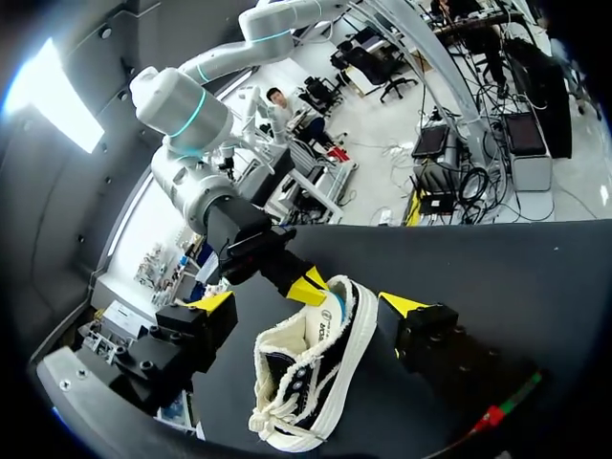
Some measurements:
Q: Work out whether the sneaker @ 307,372 or pixel 287,194 is the more distant one.
A: Pixel 287,194.
Q: Is distance camera to pixel 279,103 smaller than 100 centimetres?
A: No.
Q: Tell me the distance from the camera to pixel 173,110. [cm] Roughly is fine. Spell it out.
A: Twenty centimetres.
